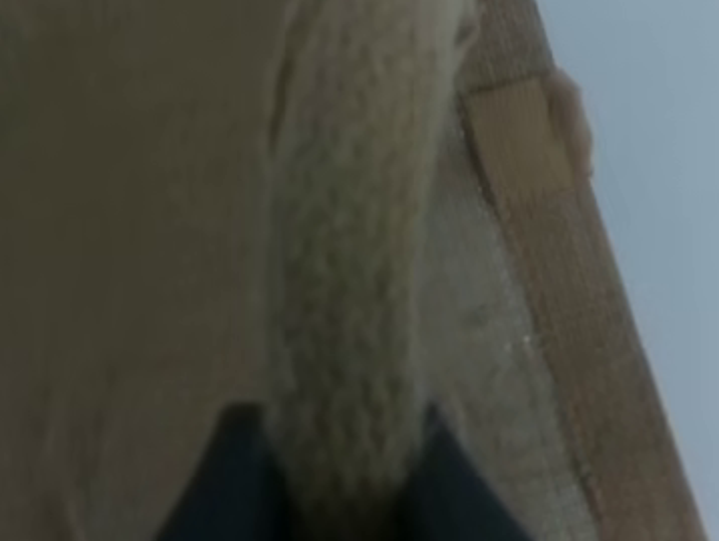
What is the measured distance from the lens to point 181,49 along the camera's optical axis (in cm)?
42.0

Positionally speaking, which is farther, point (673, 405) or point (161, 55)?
point (673, 405)

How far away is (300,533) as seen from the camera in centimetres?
9.6

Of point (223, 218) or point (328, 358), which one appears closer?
point (328, 358)

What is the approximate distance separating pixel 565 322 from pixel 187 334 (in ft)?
0.43

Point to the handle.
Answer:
[356,190]

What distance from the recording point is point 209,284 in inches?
16.57

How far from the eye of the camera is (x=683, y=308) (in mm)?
497

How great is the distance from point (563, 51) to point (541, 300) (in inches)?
4.99

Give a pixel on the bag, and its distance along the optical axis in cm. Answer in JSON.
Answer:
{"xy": [47, 228], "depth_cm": 44.8}

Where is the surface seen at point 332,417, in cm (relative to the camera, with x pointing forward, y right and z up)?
(9.5, -0.2, -1.1)

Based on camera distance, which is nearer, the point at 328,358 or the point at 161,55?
the point at 328,358

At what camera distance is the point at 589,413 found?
0.43 m

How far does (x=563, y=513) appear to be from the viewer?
42.6cm

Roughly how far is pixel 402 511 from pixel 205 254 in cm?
33.3

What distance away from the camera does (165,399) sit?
429mm

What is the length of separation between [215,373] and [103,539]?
0.07 metres

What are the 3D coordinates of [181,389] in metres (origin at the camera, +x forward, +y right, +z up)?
(0.426, -0.062, -0.041)

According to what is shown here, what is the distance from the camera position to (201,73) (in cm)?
41.8
